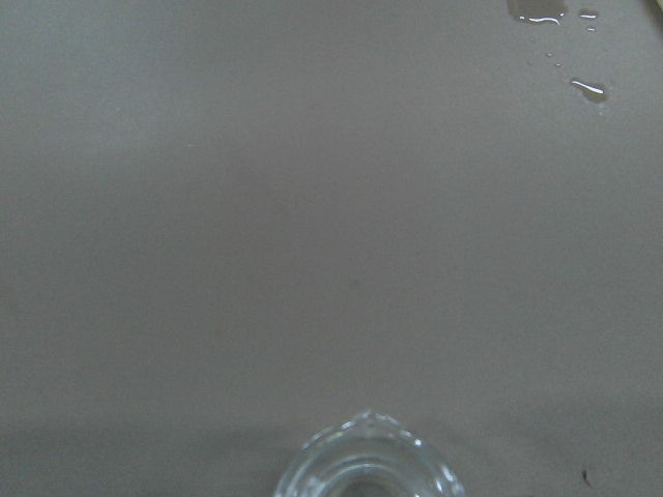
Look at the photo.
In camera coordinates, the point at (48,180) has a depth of 0.266 meters.
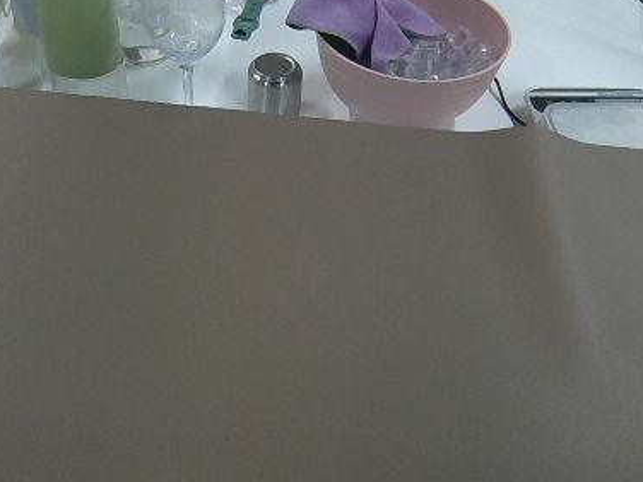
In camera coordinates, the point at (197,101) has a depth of 0.860 meters.
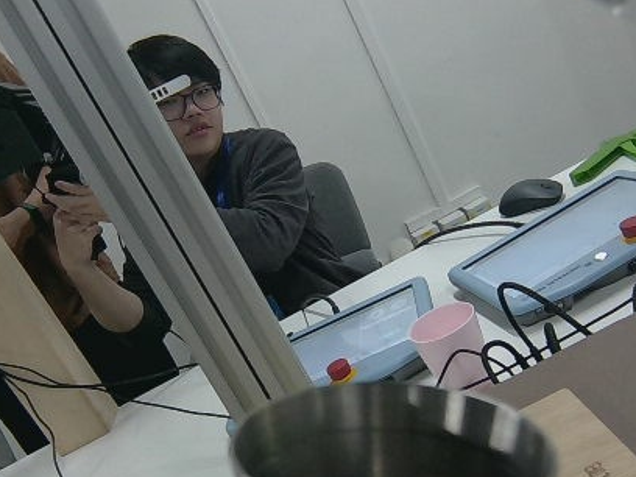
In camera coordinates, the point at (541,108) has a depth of 2.514 meters.
